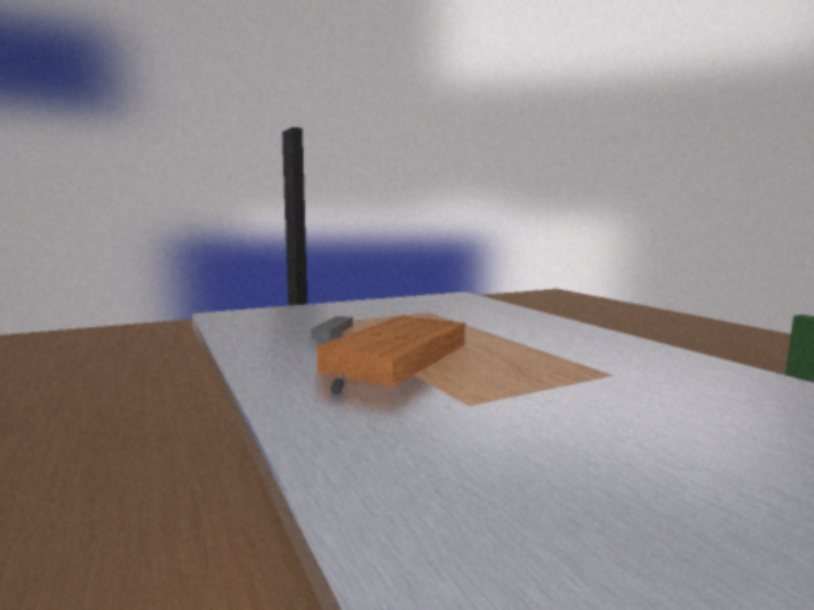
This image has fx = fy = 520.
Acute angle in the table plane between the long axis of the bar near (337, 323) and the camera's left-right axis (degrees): 75 degrees
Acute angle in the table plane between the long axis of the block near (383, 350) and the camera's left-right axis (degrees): 61 degrees
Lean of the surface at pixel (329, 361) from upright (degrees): 0 degrees
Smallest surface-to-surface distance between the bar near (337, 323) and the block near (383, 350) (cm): 8.2 centimeters
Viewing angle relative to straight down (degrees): 79 degrees
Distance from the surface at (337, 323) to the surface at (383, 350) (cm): 23.7 centimeters
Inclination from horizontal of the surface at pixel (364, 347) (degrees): 2 degrees
